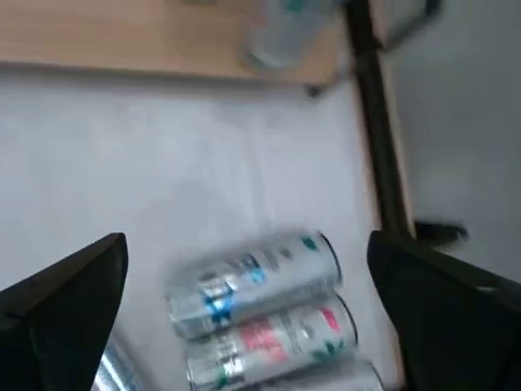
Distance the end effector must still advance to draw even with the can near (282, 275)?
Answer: about 172 millimeters
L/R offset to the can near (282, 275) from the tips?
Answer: right: 51 millimeters
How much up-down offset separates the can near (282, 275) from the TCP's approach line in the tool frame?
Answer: down: 123 millimeters
